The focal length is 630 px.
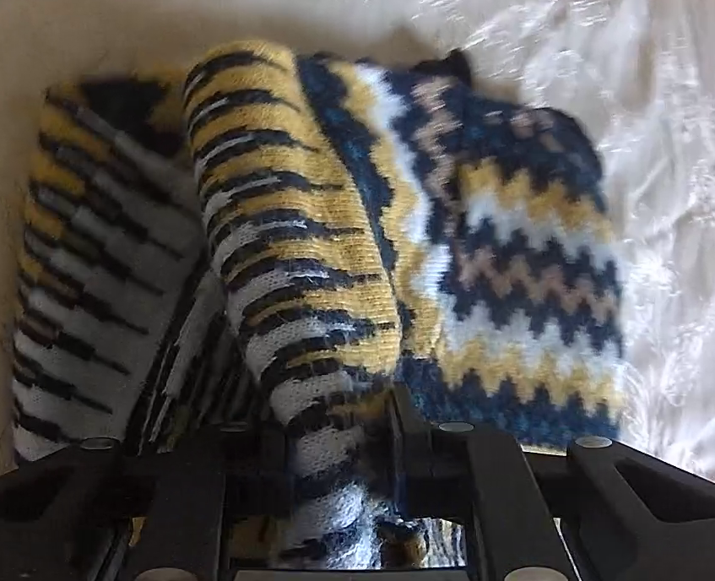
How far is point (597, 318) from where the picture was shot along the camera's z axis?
235 mm

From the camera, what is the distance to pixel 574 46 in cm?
32.1

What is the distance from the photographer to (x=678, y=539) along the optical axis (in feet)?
0.216

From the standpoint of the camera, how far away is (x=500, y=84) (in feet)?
0.916

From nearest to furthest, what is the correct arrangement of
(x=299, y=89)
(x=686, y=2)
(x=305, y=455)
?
(x=305, y=455) → (x=299, y=89) → (x=686, y=2)

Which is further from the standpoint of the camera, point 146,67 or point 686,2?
point 686,2

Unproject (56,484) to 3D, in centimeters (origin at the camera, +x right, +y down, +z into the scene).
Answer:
(-4.5, 3.0, 8.4)

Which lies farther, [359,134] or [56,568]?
[359,134]

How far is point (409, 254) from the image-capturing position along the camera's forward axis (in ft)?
0.622

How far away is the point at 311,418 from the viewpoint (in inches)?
4.72

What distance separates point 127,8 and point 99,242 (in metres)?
0.077

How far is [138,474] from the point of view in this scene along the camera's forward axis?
9.1 centimetres

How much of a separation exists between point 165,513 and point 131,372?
98 millimetres

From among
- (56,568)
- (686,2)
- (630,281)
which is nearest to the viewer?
(56,568)

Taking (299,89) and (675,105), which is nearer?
(299,89)

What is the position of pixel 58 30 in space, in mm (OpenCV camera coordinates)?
(-89, -76, 160)

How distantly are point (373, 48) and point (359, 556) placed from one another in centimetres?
18.7

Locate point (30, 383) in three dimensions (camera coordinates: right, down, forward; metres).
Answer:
(-0.085, 0.025, 0.147)

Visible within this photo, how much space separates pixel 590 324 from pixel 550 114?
0.299ft

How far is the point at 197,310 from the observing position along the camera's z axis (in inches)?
6.99

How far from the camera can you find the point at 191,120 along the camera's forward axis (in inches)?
5.75

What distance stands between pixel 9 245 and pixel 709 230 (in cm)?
42.6

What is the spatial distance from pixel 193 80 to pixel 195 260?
53 mm
